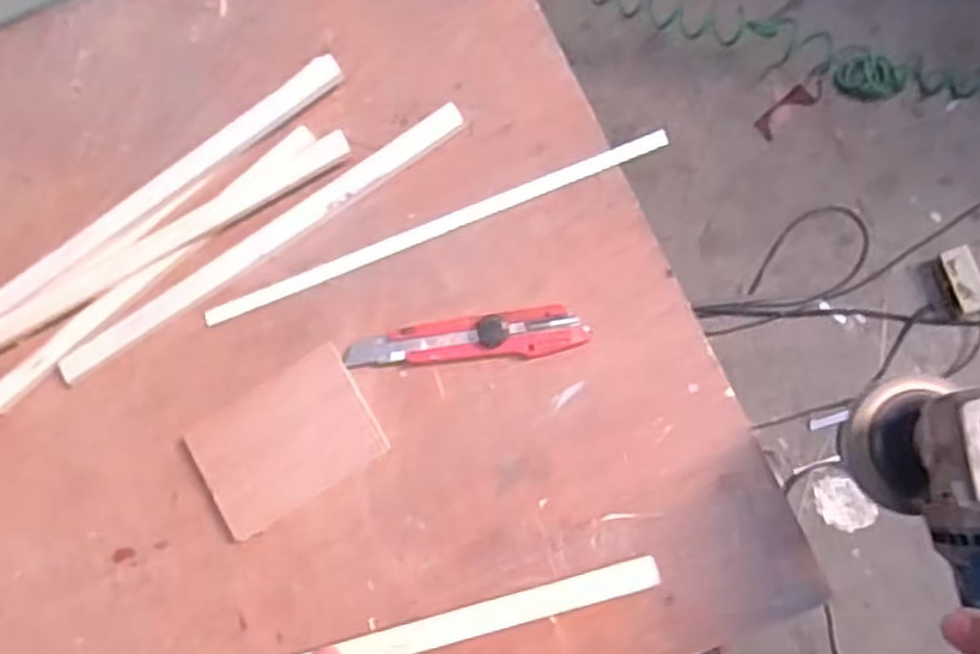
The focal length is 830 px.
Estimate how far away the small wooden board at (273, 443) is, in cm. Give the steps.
Opposite edges: (208, 496), (365, 398)
Physical size: about 13.3 cm
Size in pixels = sqrt((365 - 208)^2 + (496 - 398)^2) = 185 px
Depth = focal length * physical size / size in pixels = 830 * 13.3 / 185 = 59.7 cm
